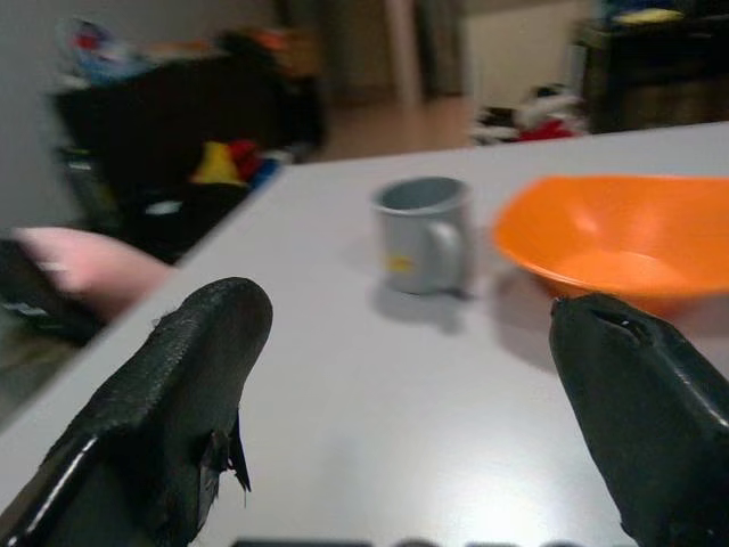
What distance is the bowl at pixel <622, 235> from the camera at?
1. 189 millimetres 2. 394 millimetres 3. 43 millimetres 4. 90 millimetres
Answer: 2
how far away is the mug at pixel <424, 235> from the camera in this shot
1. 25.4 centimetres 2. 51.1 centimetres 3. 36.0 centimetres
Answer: 3
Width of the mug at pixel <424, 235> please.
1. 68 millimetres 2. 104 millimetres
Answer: 1
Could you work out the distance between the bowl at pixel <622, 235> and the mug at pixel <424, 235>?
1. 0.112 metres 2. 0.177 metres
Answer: 2
